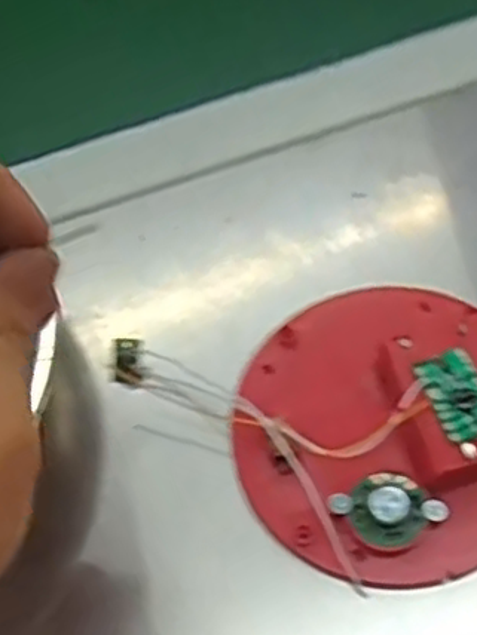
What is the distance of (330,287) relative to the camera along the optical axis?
15.05 inches

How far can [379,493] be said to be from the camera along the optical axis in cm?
31.2

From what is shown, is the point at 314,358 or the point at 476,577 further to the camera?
the point at 314,358

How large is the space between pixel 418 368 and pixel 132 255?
0.462ft

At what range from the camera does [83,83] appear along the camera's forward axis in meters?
0.65

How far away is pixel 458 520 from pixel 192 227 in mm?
178

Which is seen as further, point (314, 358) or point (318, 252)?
point (318, 252)

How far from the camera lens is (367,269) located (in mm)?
384

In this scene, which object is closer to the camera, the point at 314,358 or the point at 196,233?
the point at 314,358

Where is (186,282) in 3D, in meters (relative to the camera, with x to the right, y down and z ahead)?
(-0.022, -0.014, 0.395)

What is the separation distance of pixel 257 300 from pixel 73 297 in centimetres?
7.7

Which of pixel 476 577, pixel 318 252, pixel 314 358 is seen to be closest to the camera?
pixel 476 577

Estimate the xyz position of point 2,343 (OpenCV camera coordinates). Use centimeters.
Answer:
(-6.2, 0.8, 24.9)

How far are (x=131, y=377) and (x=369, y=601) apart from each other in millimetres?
132

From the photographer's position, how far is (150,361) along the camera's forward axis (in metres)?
0.37

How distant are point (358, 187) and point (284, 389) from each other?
0.12 metres

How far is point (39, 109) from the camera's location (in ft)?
2.11

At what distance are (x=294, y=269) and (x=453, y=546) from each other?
13.9 cm

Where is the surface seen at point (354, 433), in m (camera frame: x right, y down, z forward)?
(0.044, 0.044, 0.336)

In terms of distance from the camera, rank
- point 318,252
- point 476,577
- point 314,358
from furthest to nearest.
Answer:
point 318,252 > point 314,358 > point 476,577

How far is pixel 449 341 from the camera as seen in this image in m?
0.34

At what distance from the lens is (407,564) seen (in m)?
0.31

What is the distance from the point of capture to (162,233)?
1.351ft
